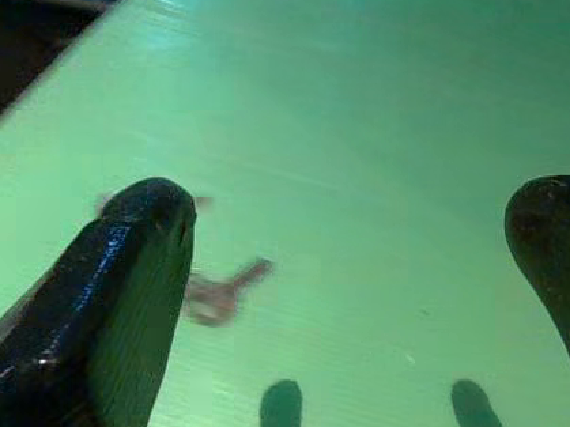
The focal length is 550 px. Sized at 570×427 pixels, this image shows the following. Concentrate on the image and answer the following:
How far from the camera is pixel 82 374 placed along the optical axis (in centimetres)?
6.4

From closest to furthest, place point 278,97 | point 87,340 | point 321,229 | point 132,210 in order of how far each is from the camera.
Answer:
1. point 87,340
2. point 132,210
3. point 321,229
4. point 278,97

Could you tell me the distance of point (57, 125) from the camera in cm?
31.2

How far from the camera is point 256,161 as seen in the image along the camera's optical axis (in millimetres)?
309

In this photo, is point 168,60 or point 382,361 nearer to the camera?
point 382,361

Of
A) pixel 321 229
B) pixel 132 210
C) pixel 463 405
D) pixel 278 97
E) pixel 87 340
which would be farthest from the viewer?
pixel 278 97

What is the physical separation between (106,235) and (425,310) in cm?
19.9

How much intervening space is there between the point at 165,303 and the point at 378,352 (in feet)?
0.533

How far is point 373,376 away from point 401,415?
19 mm

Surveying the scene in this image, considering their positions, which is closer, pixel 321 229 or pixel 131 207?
pixel 131 207

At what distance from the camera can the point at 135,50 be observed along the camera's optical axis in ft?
1.194

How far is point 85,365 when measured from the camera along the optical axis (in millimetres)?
64

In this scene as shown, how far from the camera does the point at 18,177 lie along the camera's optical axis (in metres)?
0.286

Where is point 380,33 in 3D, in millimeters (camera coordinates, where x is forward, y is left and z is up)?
(410, -73, 139)

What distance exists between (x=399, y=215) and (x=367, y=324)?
7.1cm

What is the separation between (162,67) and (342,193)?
15.1 cm

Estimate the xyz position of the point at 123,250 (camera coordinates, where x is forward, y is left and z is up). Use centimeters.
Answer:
(7.6, 2.2, -0.5)

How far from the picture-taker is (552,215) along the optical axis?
0.089 m

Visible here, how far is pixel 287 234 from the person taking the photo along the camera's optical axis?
0.275 meters

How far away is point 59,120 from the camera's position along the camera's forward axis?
315 mm

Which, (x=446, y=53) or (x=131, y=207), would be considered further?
(x=446, y=53)

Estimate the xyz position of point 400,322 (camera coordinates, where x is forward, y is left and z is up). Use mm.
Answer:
(247, -52, -48)

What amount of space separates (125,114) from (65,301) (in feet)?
0.898
